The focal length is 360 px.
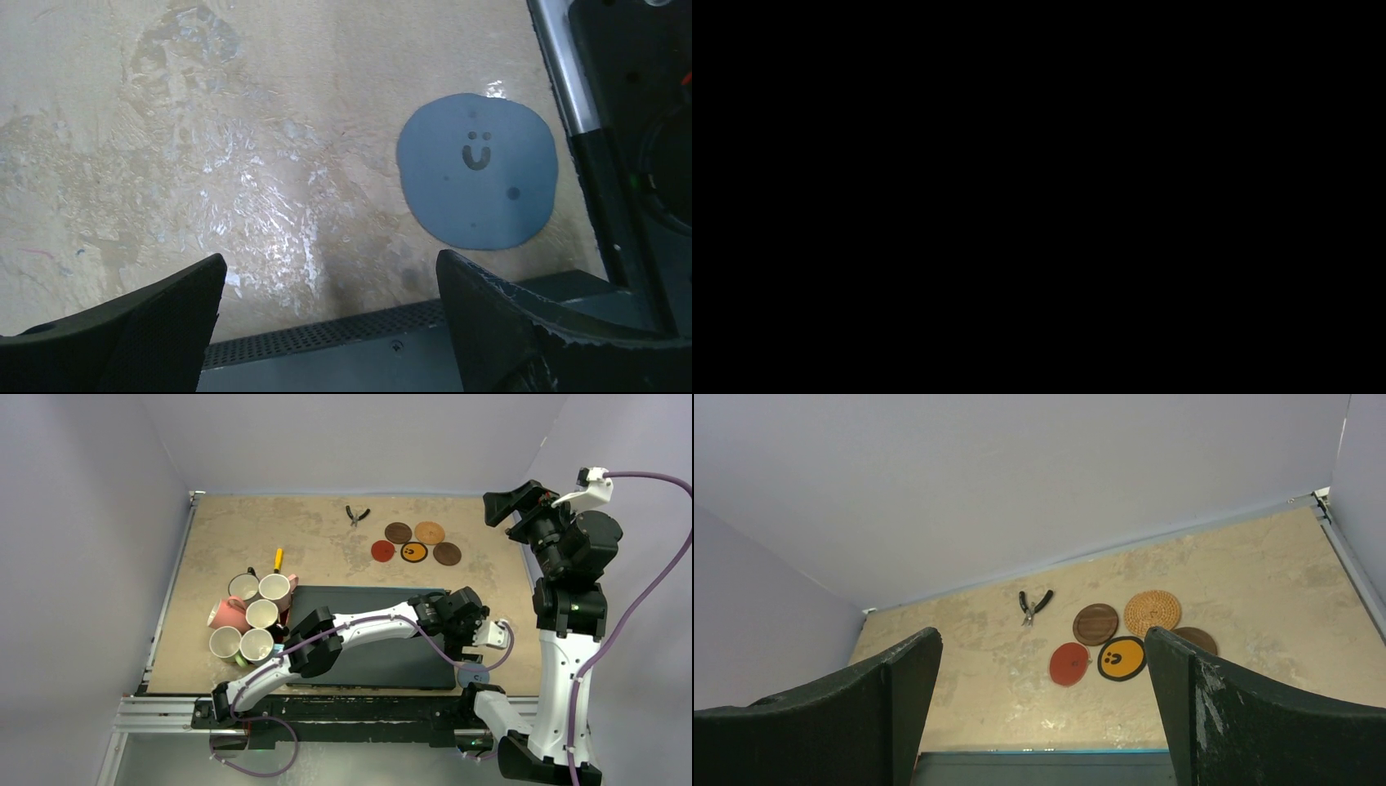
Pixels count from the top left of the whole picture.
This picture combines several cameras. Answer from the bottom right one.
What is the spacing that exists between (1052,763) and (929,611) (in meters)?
0.55

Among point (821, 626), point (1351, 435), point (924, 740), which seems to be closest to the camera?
point (1351, 435)

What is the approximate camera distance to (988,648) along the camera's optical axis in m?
0.77

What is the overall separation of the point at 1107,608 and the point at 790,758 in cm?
63.9

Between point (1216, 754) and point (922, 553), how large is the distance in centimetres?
83.9

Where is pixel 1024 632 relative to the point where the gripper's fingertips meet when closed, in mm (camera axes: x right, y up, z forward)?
(-44, -62, 595)

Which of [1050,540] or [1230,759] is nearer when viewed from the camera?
[1230,759]

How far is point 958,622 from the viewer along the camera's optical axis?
33.47 inches

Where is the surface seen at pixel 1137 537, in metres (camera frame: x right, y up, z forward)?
(0.190, 0.123, 0.742)

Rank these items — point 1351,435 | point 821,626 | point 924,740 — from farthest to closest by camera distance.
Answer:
point 821,626 > point 924,740 > point 1351,435

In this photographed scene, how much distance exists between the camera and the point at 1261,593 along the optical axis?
1.871ft

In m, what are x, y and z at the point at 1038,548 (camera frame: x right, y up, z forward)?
(-0.018, 0.108, 0.799)

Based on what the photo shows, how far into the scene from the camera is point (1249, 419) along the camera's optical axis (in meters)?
0.54

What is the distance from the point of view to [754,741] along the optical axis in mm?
55

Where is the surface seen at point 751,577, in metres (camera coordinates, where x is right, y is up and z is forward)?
(-0.703, 0.045, 0.834)

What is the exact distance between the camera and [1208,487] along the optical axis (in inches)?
25.22

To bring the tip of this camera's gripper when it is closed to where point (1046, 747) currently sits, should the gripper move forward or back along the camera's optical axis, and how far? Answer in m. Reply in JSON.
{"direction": "forward", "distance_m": 0.440}

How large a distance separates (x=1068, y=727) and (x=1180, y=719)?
0.51 metres

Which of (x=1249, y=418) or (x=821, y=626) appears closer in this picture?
(x=1249, y=418)

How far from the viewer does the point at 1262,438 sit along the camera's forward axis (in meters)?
0.56

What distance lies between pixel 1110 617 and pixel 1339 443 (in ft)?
1.50

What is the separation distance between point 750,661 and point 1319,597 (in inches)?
44.40

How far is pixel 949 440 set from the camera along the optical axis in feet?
2.00

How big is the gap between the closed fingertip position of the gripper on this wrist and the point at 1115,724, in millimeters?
464

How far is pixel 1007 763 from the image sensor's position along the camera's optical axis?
558 mm

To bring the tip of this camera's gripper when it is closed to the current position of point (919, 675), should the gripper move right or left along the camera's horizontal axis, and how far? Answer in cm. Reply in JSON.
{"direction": "left", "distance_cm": 4.3}
